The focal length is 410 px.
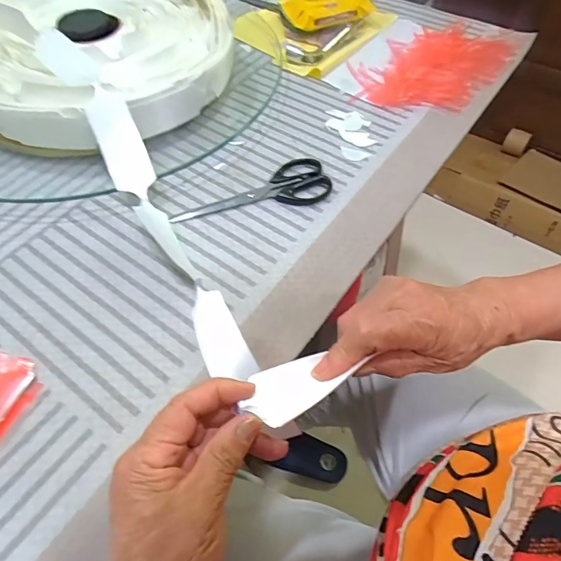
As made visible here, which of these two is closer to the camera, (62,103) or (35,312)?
(35,312)

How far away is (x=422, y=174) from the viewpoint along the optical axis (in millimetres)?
447

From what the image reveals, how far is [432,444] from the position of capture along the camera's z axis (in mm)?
441

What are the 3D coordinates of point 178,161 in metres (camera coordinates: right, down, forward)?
(-0.117, -0.136, 0.464)

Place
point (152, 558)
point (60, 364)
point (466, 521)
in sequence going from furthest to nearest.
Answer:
point (60, 364) > point (466, 521) > point (152, 558)

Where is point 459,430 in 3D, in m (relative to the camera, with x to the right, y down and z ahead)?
(0.191, 0.160, 0.433)

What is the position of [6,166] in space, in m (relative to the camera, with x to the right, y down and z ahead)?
(-0.317, -0.132, 0.470)

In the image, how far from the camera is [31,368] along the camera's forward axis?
1.082ft

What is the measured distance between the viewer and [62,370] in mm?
331

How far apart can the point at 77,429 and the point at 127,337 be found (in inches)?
3.11

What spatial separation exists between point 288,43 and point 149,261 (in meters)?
0.412

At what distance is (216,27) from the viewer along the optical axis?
496 millimetres

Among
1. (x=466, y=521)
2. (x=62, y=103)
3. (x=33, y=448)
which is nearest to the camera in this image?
(x=466, y=521)

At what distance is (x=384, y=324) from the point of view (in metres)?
0.243

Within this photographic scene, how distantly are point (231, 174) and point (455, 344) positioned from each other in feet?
0.991

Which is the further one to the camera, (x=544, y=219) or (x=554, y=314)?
(x=544, y=219)

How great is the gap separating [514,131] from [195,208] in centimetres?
143.7

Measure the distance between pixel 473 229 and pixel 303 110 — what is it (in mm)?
1287

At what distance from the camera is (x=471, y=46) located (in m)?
0.571

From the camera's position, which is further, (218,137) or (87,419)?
(218,137)

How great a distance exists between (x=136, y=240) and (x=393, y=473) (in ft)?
1.256

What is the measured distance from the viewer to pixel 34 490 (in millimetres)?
281

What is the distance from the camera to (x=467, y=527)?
0.257 m
